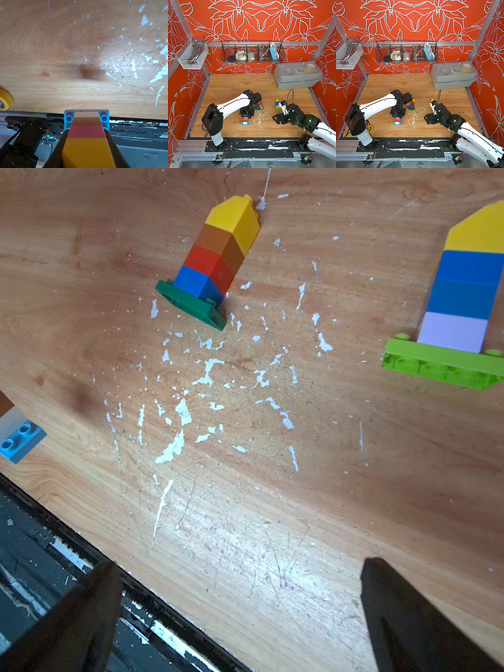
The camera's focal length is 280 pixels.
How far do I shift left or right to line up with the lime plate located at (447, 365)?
Just about 12.1 cm right.

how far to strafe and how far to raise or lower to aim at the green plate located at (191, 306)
About 4.3 cm left and 5.6 cm up.

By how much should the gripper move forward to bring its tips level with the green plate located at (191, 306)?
19.0 cm forward.

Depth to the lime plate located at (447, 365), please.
Maybe 16.7 cm.

